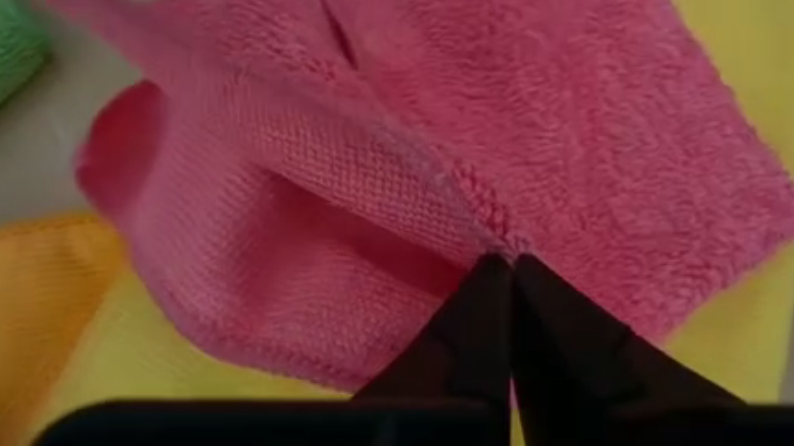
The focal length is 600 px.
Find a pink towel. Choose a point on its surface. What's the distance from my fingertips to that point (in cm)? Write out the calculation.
Where the fingertips would meet: pixel (518, 290), depth ≈ 11.0 cm
Pink towel: pixel (432, 96), depth ≈ 15.7 cm
Forward = object depth - fingertip depth = 15.7 - 11.0 = 4.7 cm
Right of the fingertips ≈ -1.8 cm
Down from the fingertips ≈ -4.3 cm
Distance = √(forward² + right² + down²) = √(4.7² + (-1.8)² + (-4.3)²) = 6.6 cm
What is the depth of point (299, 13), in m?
0.153
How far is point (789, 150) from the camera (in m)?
0.182
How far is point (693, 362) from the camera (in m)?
0.162
